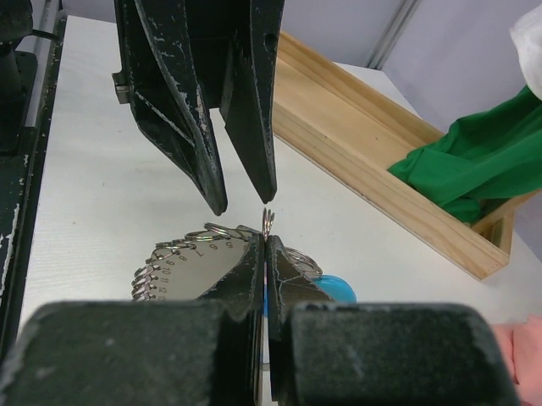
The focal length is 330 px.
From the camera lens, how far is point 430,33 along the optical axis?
2.416 feet

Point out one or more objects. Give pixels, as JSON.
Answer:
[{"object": "keyring", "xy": [181, 262]}]

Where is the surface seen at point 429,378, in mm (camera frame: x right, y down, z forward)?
(15, 16, 30)

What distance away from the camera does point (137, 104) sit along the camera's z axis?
179 mm

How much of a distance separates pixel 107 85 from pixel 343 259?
0.411 metres

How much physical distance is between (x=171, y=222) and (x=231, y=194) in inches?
3.37

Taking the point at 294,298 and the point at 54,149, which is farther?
the point at 54,149

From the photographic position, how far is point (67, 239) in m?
0.315

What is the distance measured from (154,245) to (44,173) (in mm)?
146

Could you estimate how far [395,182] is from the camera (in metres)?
0.453

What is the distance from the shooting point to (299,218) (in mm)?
427

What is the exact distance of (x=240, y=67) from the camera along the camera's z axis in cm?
17.2

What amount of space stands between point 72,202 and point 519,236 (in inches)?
26.35

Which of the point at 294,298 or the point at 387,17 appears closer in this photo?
the point at 294,298

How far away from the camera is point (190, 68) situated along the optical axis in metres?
0.146

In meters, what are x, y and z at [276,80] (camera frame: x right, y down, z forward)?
(0.011, -0.234, 0.626)

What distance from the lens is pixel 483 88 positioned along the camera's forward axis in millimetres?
638

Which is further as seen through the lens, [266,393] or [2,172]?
[2,172]
